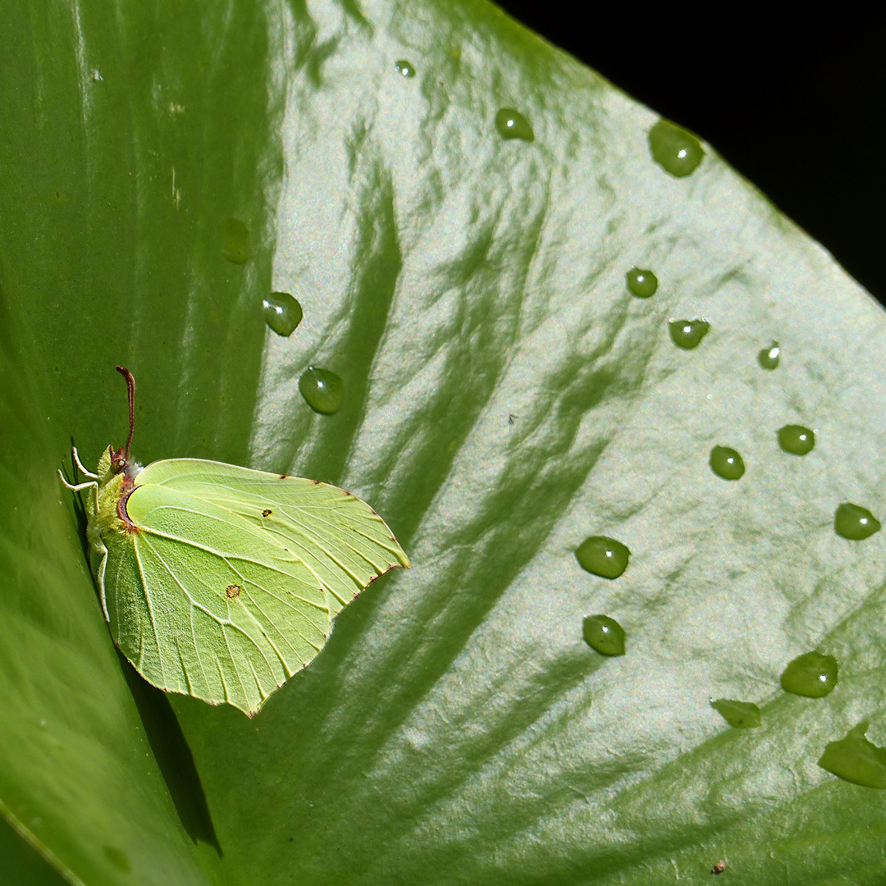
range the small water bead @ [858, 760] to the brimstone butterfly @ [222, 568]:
67 mm.
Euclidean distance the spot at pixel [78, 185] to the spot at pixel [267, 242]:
20 mm.
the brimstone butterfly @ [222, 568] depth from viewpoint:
151 mm.
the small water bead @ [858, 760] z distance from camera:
132 mm.
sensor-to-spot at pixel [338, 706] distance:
133 mm.
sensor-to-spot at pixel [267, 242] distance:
137 mm.
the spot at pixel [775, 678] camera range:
135 mm.
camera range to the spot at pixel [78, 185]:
128 mm.
